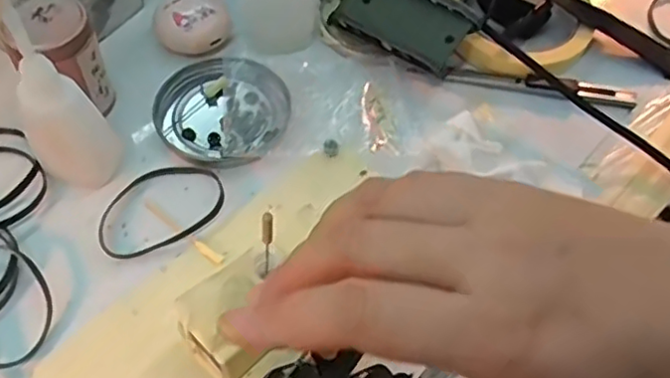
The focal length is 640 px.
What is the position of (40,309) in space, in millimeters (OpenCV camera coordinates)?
(-145, 59, 315)

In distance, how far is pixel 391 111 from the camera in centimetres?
38.6

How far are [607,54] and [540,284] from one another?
0.308m

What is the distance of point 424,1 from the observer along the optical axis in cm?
39.4

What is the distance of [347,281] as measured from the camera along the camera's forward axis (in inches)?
7.17

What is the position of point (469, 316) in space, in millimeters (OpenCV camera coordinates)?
(36, 34, 171)

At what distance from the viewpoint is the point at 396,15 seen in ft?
1.314

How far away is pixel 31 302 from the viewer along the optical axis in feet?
1.037

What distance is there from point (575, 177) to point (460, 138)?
0.077 m

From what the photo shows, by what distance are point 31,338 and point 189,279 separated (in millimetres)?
78

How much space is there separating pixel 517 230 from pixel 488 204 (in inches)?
0.52

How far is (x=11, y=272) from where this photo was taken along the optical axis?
1.062 feet

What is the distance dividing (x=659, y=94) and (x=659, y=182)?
0.088 m

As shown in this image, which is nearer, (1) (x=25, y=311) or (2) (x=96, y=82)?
(1) (x=25, y=311)

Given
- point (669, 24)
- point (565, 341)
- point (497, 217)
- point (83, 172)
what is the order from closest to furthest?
point (565, 341), point (497, 217), point (83, 172), point (669, 24)

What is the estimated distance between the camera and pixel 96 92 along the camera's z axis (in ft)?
1.202

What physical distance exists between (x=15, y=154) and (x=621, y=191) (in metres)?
0.344

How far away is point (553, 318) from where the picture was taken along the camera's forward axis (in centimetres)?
17.1

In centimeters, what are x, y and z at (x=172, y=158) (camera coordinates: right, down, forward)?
(-9.3, -1.7, 36.5)

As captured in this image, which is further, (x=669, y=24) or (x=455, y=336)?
(x=669, y=24)

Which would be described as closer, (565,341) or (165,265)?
(565,341)

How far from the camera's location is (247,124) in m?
0.382

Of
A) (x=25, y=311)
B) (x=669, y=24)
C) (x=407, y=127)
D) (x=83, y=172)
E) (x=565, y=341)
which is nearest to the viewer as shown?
(x=565, y=341)
